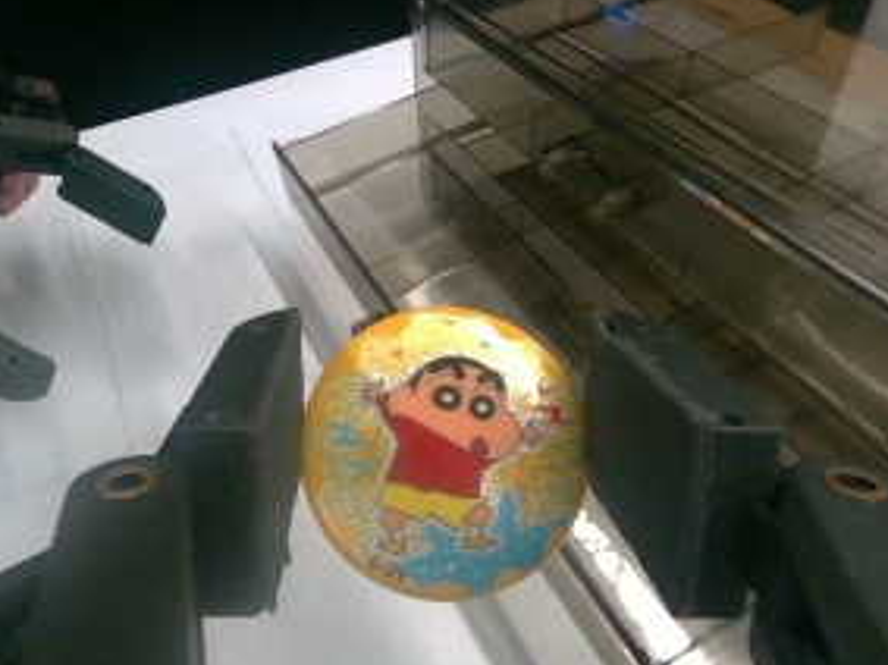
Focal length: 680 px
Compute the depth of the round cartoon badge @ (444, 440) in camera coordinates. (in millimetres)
I'd say 83 mm.
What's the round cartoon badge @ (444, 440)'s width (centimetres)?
Maybe 3.6 cm.
